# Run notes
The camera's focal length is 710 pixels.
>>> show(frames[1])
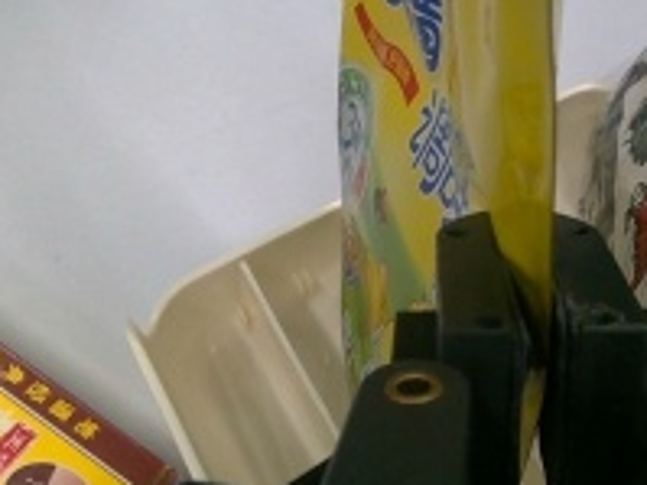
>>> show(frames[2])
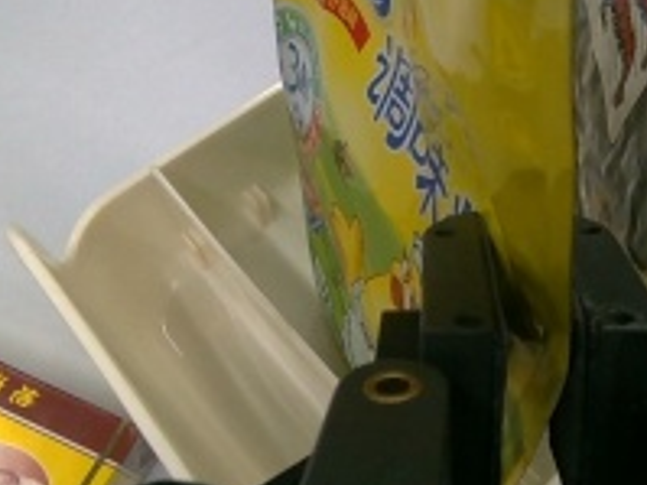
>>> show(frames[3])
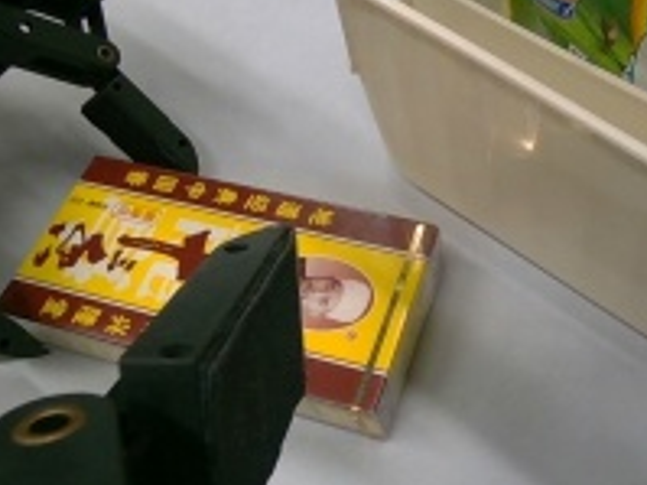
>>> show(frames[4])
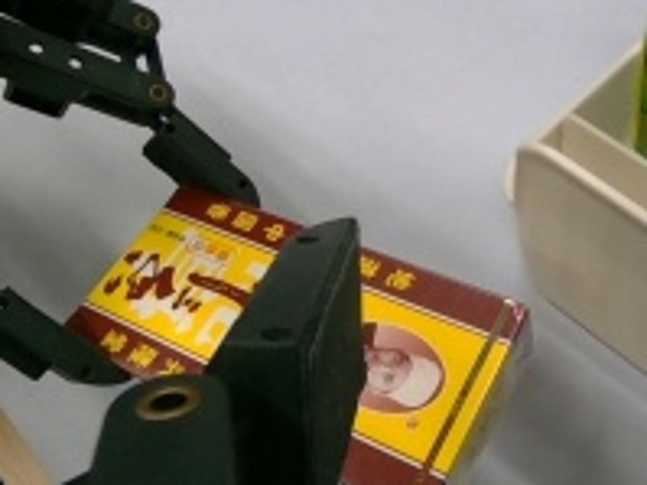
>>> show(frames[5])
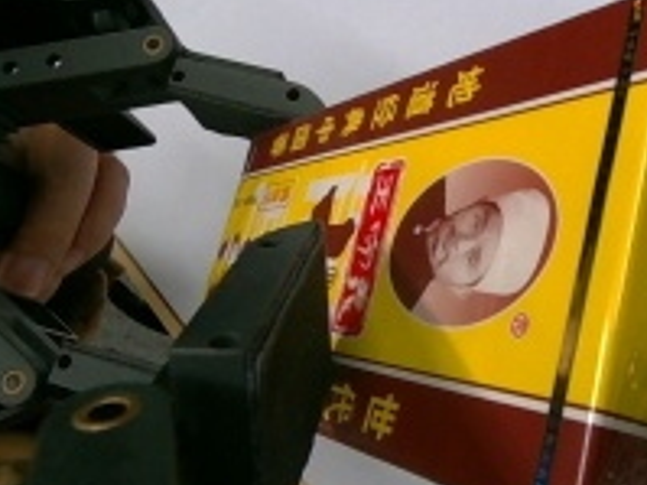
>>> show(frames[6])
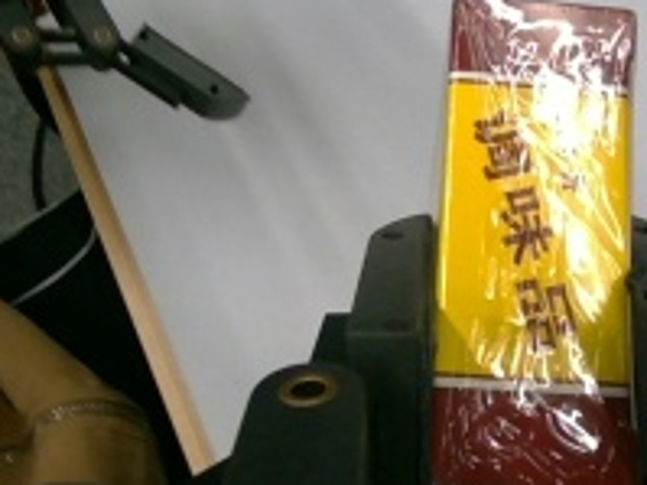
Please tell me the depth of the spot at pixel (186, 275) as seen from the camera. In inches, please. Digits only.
14.0
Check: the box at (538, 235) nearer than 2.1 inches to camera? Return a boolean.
False
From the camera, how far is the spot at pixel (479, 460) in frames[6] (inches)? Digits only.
3.3
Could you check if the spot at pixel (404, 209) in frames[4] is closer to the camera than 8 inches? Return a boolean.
False
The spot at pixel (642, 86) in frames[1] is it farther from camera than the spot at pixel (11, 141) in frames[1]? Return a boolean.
False
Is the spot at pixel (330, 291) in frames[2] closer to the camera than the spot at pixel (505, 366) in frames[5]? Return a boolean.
False
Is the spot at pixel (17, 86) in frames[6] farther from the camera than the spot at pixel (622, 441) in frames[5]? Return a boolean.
True
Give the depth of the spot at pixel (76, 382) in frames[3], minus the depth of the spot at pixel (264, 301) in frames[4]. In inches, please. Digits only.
6.0
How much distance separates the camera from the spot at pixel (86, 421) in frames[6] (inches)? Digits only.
14.4
